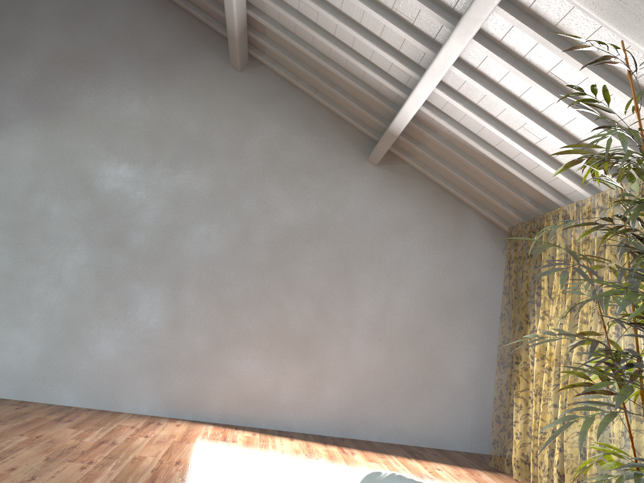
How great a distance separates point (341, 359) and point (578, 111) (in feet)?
12.1

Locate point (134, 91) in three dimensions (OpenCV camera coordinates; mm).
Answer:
(-2205, -1768, 6574)

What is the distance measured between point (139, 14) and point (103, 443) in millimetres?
4894

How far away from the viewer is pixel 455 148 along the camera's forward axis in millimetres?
5711

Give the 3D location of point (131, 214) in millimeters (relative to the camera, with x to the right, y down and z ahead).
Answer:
(-2172, -312, 6367)

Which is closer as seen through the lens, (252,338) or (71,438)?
(71,438)

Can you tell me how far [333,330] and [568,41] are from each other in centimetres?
394

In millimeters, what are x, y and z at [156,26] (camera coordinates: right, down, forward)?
(-1996, -2586, 6717)

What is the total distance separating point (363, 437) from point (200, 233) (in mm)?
2979

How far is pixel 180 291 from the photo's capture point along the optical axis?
6.31 metres

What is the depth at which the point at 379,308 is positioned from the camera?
6.54 metres

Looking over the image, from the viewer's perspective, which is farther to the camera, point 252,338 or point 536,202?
point 252,338

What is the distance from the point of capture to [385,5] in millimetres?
4402

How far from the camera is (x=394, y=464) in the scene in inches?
208

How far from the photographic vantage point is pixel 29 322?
608 cm

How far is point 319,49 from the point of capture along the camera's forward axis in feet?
18.6

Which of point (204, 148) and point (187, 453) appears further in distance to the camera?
point (204, 148)

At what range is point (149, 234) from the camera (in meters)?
6.36

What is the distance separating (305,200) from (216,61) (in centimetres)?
201

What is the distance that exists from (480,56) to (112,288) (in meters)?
4.50

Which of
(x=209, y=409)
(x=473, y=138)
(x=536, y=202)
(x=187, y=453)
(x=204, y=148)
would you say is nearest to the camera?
(x=187, y=453)

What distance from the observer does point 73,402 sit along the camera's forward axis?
6.02 m

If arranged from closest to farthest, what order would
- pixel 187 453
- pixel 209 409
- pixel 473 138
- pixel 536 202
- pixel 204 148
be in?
pixel 187 453, pixel 473 138, pixel 536 202, pixel 209 409, pixel 204 148
